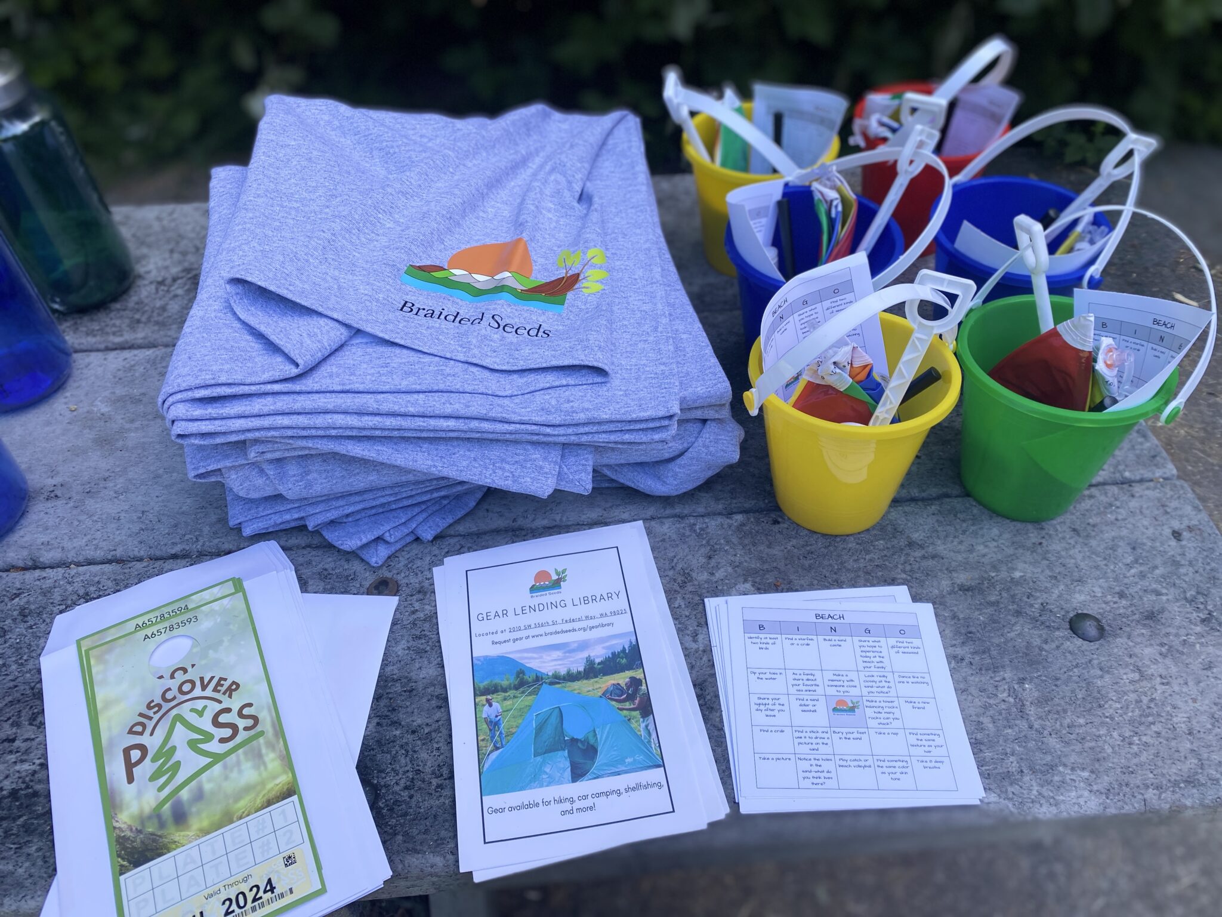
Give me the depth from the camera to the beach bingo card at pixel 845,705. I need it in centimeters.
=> 64.6
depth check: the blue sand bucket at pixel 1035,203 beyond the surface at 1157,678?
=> Yes
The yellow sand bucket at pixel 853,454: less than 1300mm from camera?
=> Yes
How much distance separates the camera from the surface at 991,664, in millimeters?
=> 662
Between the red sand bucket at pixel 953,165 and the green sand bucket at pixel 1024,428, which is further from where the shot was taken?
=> red sand bucket
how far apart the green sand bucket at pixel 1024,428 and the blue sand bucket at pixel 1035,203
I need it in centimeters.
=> 25.4
